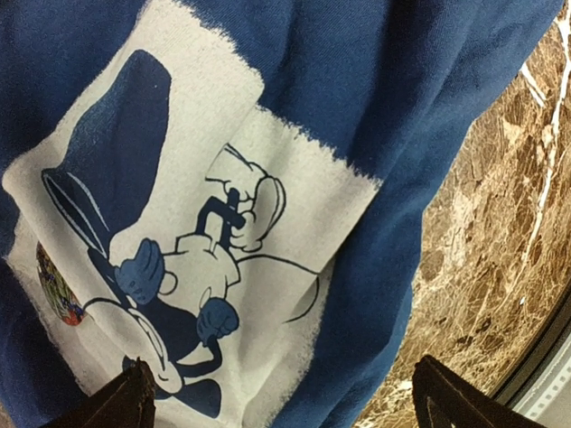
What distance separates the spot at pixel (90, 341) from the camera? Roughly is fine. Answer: Roughly 11 centimetres
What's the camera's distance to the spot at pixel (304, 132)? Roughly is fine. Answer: Roughly 10 centimetres
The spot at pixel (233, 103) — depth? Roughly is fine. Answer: Roughly 9 centimetres
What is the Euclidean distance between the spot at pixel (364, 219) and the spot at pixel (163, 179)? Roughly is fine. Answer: Roughly 7 centimetres
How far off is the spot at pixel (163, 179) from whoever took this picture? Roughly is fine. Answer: Roughly 9 centimetres
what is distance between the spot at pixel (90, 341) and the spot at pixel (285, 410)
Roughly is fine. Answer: Roughly 9 centimetres
